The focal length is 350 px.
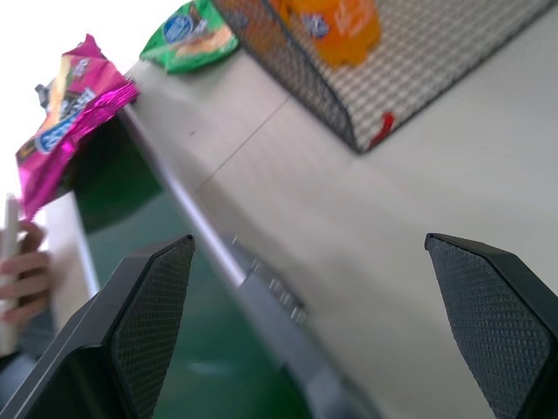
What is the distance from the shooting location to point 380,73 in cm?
29.9

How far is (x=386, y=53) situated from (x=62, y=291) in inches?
16.46

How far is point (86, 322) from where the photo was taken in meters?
0.060

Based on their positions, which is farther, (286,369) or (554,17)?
(554,17)

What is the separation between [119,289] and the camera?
6.7 centimetres

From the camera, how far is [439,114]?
0.814ft

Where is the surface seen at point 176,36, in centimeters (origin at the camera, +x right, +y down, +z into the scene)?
(-14.9, -25.8, 49.6)

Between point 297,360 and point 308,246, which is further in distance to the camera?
point 308,246

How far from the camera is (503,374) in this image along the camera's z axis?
6.8cm

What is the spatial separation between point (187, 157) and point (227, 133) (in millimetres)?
55

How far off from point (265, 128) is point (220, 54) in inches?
5.90

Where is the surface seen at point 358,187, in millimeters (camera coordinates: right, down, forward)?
(59, -18, 252)

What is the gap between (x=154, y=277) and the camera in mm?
75

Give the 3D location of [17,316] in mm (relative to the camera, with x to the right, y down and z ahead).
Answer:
(-263, 105, 342)

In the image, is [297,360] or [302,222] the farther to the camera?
[302,222]

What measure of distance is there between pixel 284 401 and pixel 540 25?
0.298m

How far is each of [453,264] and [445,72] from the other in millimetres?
231

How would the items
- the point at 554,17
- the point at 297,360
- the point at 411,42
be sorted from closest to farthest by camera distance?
the point at 297,360 → the point at 554,17 → the point at 411,42

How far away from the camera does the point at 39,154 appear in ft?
0.986

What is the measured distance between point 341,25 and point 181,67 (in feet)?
0.739

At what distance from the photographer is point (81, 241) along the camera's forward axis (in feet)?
0.908

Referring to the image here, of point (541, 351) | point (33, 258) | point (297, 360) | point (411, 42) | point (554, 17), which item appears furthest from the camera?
point (33, 258)

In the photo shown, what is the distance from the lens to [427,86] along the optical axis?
266 mm
